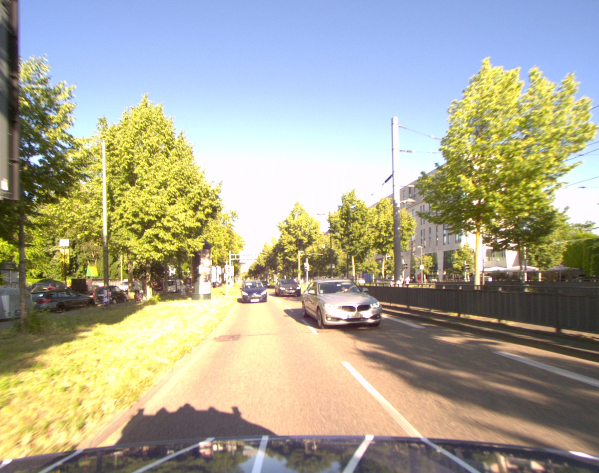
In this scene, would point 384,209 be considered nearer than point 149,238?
No

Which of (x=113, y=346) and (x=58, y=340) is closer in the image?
(x=113, y=346)

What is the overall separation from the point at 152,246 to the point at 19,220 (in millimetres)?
7177

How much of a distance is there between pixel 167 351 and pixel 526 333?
27.0ft

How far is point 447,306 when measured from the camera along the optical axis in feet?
33.0

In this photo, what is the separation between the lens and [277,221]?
39.1m

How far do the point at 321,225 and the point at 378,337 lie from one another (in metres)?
30.4

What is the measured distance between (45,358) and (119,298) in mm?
18764

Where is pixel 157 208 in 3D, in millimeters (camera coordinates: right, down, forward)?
(-6701, -1289, 14132)

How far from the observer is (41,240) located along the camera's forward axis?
2518 cm

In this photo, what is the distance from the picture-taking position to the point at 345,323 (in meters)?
10.8

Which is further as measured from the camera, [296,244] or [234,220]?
[234,220]

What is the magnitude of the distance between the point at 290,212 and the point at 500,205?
3162 cm

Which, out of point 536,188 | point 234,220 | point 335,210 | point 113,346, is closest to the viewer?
point 113,346

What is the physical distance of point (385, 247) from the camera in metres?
40.7

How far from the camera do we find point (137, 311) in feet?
45.1

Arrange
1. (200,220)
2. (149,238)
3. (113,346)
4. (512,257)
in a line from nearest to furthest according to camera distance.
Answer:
(113,346)
(149,238)
(200,220)
(512,257)

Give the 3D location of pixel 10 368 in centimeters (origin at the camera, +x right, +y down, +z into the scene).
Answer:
(-501, 225, 455)

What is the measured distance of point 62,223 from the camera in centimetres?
2308

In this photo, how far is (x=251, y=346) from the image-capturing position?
7250mm

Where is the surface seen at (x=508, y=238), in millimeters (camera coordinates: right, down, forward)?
(13089, 281, 21408)

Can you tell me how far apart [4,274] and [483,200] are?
121 ft

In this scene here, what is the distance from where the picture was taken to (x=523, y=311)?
7576 millimetres
